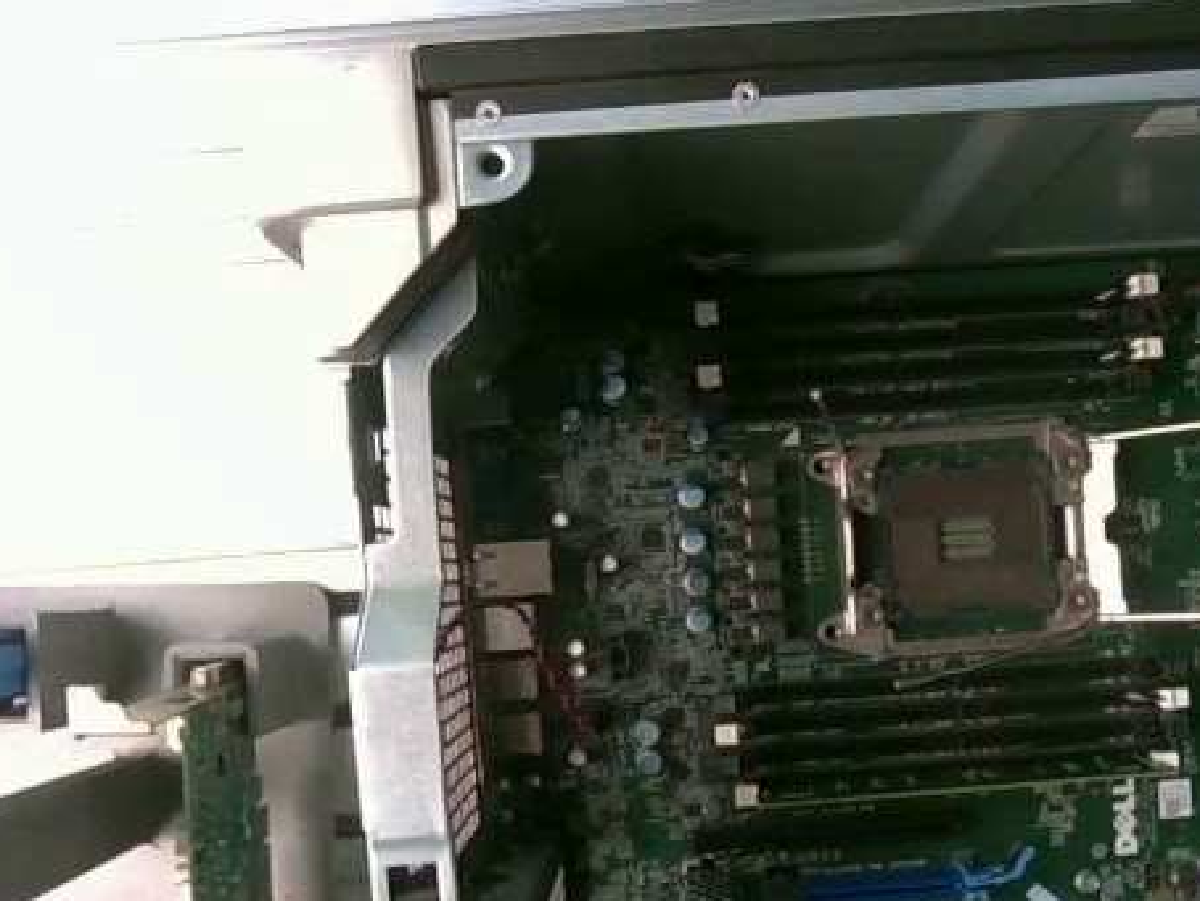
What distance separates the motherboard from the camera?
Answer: about 350 millimetres
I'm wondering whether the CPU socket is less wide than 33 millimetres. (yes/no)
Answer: no
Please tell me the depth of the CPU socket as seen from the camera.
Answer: about 349 millimetres
